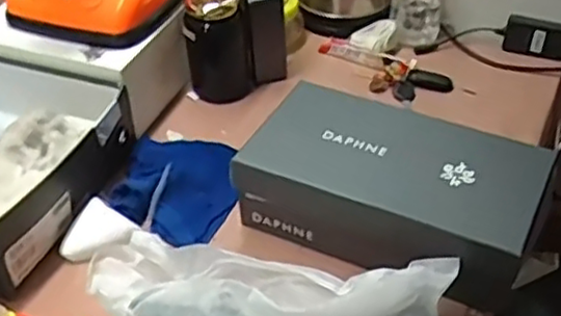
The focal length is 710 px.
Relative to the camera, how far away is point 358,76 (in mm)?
1001

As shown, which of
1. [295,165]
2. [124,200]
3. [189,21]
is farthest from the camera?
[189,21]

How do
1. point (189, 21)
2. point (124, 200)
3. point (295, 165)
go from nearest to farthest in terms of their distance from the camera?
point (295, 165)
point (124, 200)
point (189, 21)

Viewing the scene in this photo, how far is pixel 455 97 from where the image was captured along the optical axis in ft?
3.181

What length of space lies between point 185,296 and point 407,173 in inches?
9.74

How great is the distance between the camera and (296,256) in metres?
0.772

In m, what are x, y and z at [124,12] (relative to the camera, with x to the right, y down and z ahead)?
(-0.182, -0.169, 0.850)

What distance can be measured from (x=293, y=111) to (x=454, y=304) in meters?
0.261

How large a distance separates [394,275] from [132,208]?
0.303 m

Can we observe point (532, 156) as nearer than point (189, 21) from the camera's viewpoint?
Yes

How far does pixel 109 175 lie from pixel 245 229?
0.189 m

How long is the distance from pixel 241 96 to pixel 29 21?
0.279 metres

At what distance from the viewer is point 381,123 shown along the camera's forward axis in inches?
29.67

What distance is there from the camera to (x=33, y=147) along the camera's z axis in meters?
0.831

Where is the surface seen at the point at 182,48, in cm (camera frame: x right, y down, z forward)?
(-12.5, -13.9, 92.4)

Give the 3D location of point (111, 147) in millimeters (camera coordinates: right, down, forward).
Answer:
(-197, -12, 847)

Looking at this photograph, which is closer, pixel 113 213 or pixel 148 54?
pixel 113 213

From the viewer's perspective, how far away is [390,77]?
38.60 inches

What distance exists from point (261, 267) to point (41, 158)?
12.44 inches

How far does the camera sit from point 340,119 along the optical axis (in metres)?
0.764

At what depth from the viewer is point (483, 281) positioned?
1070 mm

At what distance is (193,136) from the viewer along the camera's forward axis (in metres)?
0.917

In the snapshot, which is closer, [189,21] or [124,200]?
[124,200]
